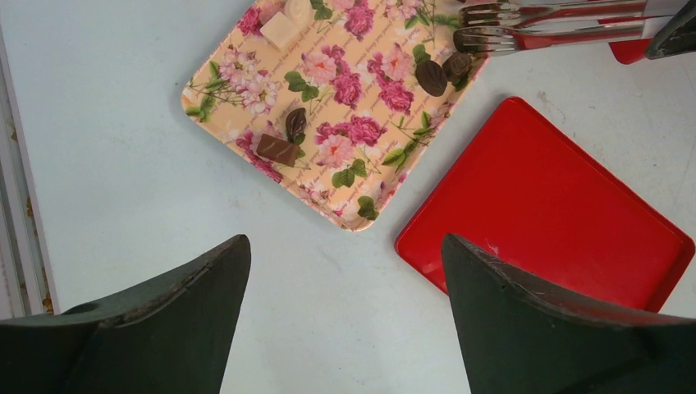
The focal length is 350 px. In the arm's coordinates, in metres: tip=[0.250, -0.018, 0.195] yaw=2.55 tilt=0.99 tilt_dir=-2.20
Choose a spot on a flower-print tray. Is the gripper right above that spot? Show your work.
Flower-print tray: pixel (341, 73)
Where the gripper would land: (335, 237)
Error right in the picture ≈ 0.006 m
Error up in the picture ≈ 0.160 m
Picture right, in the arm's axes = (cos(yaw), sin(yaw)) = (cos(2.55), sin(2.55)) = (-0.830, 0.558)
Picture up, in the arm's axes = (-sin(yaw), cos(yaw)) = (-0.558, -0.830)
Move = error right * picture right + error up * picture up = 0.006 * (-0.830, 0.558) + 0.160 * (-0.558, -0.830) = (-0.094, -0.129) m
New position = tip + move = (0.250, -0.018) + (-0.094, -0.129) = (0.156, -0.147) m
Distance to move = sqrt((-0.094)^2 + (-0.129)^2) = 0.160 m
Lined up (within 0.02 m)? 0.160 >= 0.02, so no
